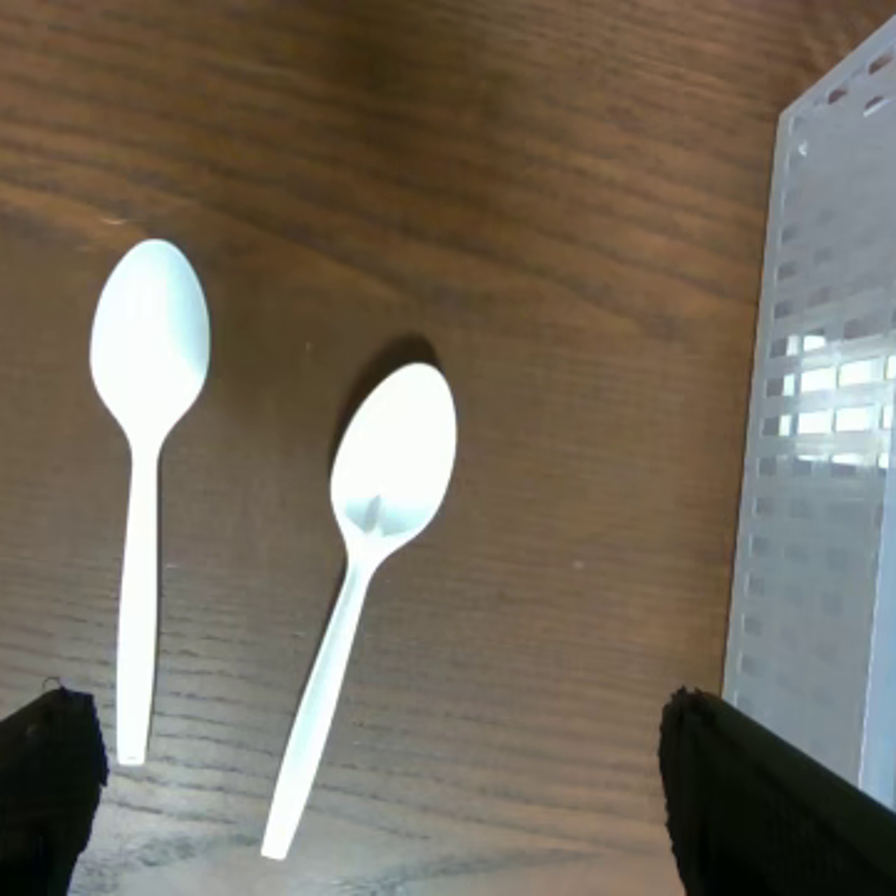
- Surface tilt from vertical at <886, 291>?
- About 14 deg.
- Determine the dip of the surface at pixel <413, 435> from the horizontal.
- About 5 deg.
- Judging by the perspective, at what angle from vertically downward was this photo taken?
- About 13 deg.
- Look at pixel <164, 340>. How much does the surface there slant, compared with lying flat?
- About 5 deg.
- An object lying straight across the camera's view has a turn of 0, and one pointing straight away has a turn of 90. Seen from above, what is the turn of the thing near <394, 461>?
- About 68 deg.
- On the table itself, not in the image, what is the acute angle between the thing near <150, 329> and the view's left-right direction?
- About 89 deg.
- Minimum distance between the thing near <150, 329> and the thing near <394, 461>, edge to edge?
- About 1.7 inches.
